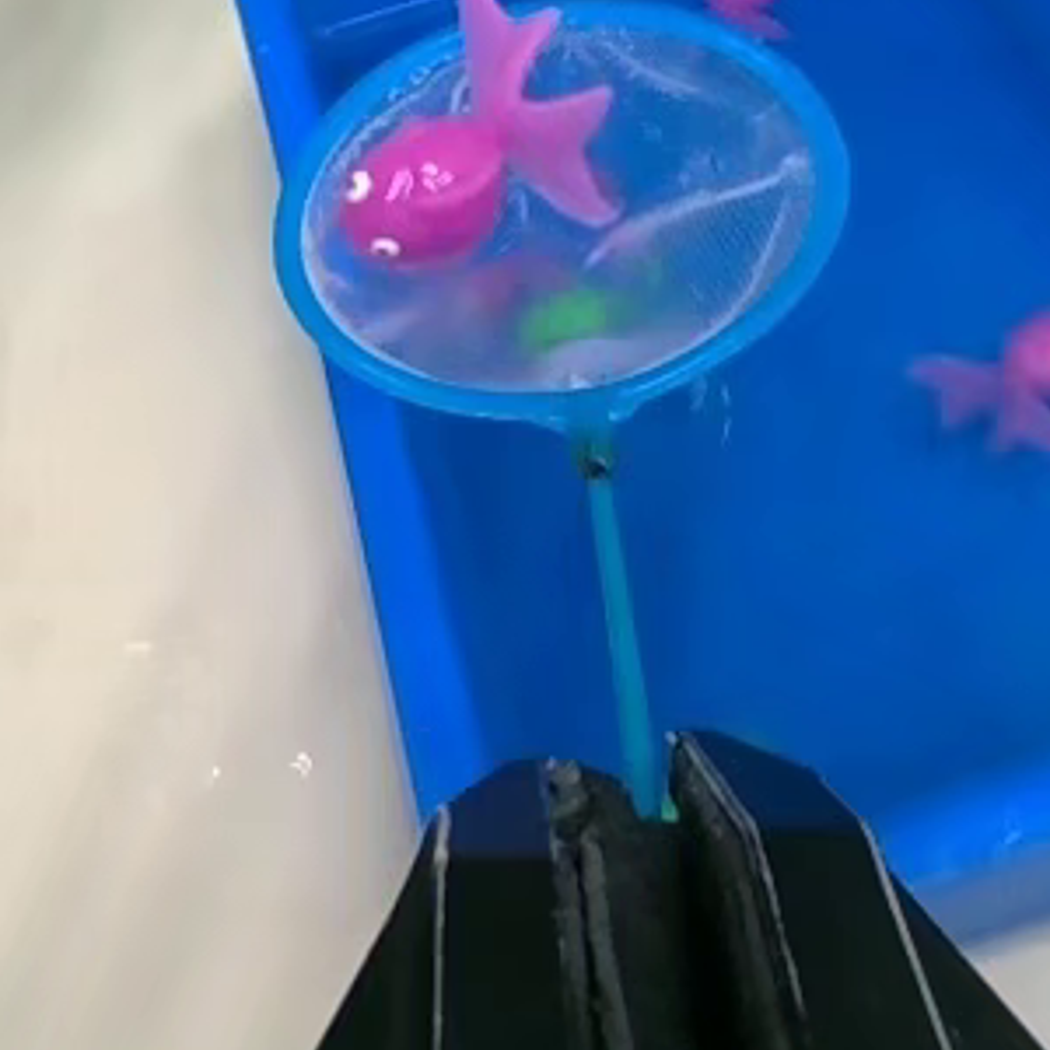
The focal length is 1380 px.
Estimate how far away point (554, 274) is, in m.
0.182
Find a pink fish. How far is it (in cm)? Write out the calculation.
Position in the image: (421, 194)
Endpoints: (432, 116), (611, 220)
Span in the image = √((611 - 432)² + (220 - 116)²) = 207 px
True span ≈ 2.9 cm
Distance = focal length × true span / span in the image = 1380 × 2.9 / 207 = 19.3 cm
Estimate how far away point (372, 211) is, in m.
0.186
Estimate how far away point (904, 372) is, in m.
0.269
